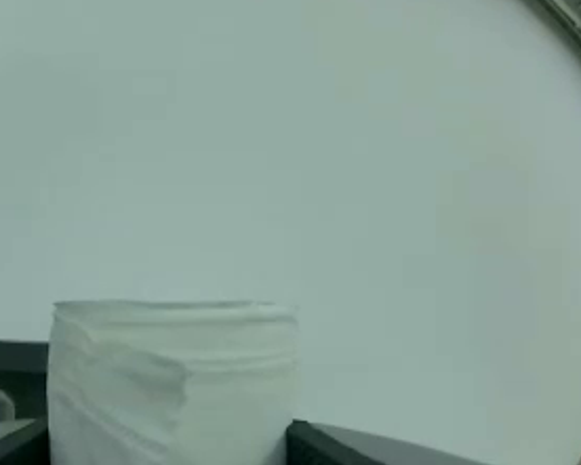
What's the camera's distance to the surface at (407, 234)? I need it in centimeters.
Its depth is about 45.9 centimeters.

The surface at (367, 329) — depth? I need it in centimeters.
Roughly 39.3 centimeters.

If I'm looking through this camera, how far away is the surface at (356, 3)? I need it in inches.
About 22.6 inches.

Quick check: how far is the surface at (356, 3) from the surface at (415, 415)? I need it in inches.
Estimated: 27.0 inches.

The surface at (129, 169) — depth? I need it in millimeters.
Somewhere near 298 millimeters.

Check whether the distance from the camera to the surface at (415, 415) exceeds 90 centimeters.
no

